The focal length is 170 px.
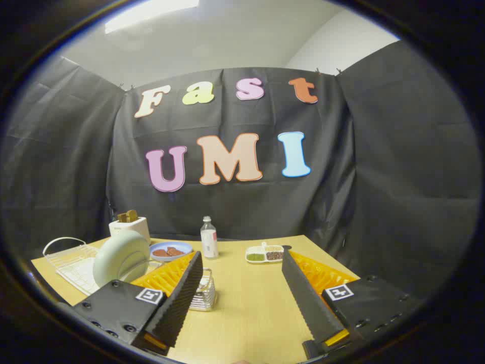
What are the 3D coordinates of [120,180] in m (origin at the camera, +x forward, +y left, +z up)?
(0.967, 0.889, 0.022)

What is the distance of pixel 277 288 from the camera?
352 millimetres

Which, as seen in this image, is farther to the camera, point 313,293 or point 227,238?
point 227,238

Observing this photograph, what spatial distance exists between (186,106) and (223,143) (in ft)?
1.44

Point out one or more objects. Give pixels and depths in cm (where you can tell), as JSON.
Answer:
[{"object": "blue shallow bowl", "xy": [170, 249], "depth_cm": 62.2}, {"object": "white wire dish rack", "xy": [69, 261]}, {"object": "small wire basket", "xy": [203, 293]}, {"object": "white divided tray", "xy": [264, 254], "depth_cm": 56.0}, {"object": "white toaster", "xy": [130, 226], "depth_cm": 53.6}, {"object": "light wooden table", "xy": [246, 308], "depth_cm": 27.0}]

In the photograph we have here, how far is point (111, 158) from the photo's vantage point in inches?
38.52

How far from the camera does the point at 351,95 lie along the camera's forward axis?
842mm

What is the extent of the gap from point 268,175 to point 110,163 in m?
1.18

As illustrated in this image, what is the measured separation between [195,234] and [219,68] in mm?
1520

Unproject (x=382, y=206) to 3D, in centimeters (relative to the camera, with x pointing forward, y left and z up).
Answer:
(63.9, -75.1, -14.0)

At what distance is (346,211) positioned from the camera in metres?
0.86

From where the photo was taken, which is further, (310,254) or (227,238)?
(227,238)

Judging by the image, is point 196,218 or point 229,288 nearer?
point 229,288

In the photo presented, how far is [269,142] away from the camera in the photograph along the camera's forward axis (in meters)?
0.95

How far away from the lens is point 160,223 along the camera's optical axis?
0.97m

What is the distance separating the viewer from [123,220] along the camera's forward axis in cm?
59.1

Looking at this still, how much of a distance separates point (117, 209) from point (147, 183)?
37.6 centimetres

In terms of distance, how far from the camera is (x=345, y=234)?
877 mm
